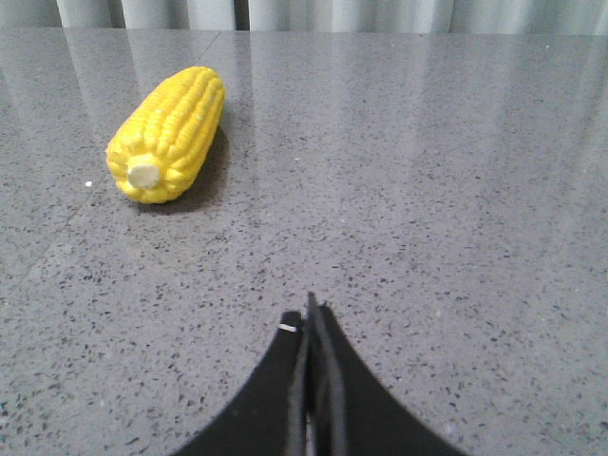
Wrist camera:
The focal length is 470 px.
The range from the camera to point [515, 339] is 186 millimetres.
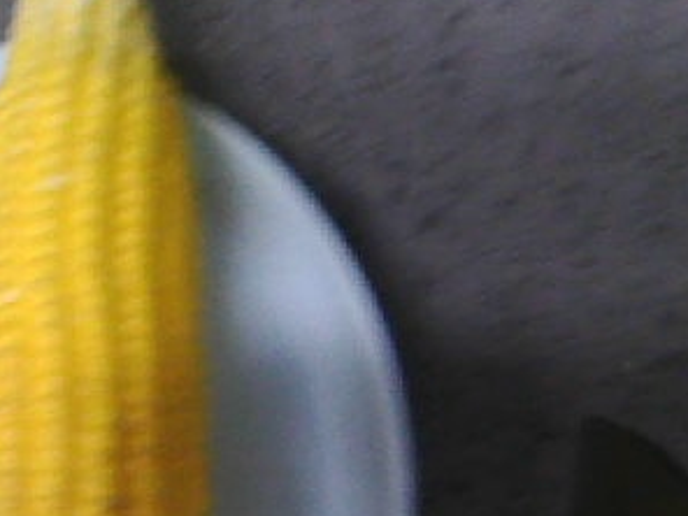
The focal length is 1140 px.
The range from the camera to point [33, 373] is 178 millimetres.
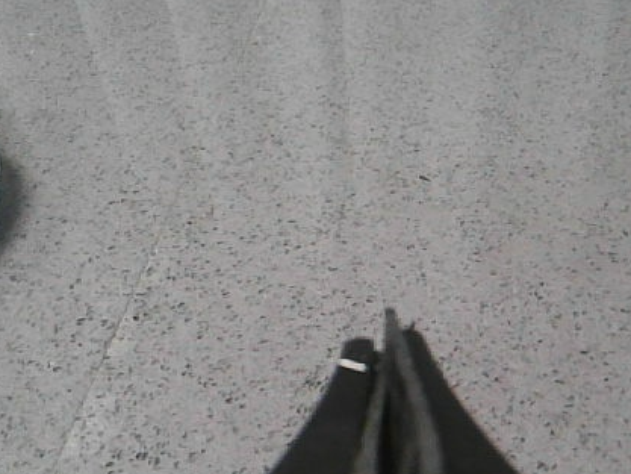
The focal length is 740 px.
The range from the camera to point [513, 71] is 445 millimetres.
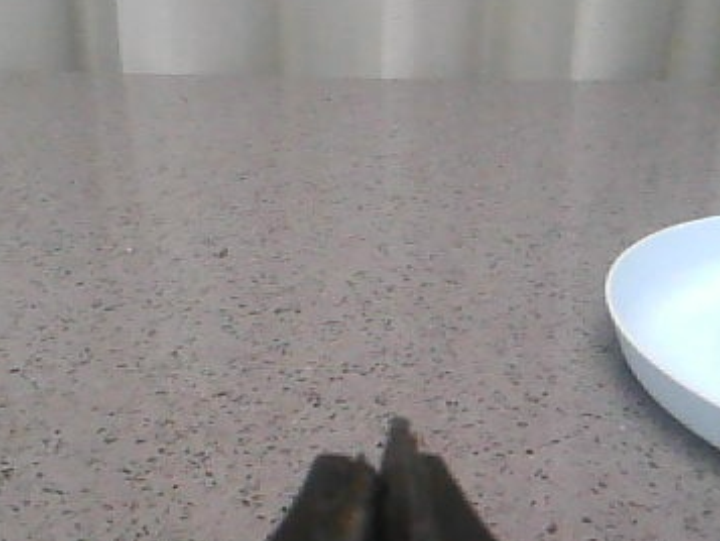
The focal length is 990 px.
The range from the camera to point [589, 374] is 306 millimetres.
